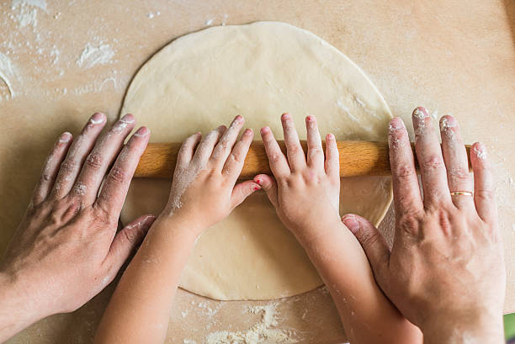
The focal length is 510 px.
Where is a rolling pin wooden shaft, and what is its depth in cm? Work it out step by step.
Location: (258, 158)
Edges: (140, 161), (468, 153)
Span in the image = √((468 - 140)² + (161 - 153)²) = 328 px
True span ≈ 30.1 cm
Distance from the camera = focal length × true span / span in the image = 510 × 30.1 / 328 = 46.8 cm
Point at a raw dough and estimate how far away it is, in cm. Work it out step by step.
Location: (260, 97)
Edges: (255, 24), (255, 297)
Span in the image = 297 - 24 = 273 px
True span ≈ 26.9 cm
Distance from the camera = focal length × true span / span in the image = 510 × 26.9 / 273 = 50.3 cm
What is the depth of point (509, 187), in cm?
51.6
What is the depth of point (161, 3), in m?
0.546
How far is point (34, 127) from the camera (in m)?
0.524
